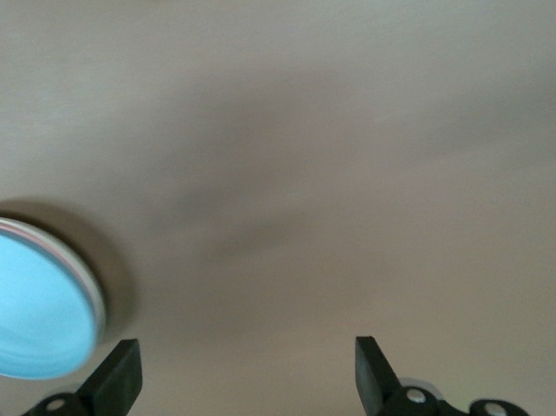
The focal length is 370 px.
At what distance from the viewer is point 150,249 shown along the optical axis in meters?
0.363

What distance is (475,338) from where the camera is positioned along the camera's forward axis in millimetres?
375

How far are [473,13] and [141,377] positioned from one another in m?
0.306

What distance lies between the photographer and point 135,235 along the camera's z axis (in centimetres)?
35.7

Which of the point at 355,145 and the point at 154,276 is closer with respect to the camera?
the point at 355,145

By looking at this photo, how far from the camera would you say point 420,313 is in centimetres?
36.7

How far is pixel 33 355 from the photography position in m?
0.396

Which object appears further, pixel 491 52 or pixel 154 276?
pixel 154 276

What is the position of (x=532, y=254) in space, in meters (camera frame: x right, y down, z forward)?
(0.231, 0.042, 0.330)

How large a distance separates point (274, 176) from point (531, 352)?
0.326 metres

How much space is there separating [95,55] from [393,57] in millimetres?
234

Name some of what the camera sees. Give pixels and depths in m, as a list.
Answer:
- blue plate (23, 307): 0.372 m

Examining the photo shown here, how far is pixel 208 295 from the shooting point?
38.0cm

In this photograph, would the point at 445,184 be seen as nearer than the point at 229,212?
Yes

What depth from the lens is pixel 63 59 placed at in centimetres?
29.3

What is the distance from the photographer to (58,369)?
39.0 cm

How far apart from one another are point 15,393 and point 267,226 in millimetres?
402

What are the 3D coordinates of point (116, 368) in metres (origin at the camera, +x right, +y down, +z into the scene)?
(-0.056, 0.056, 0.125)
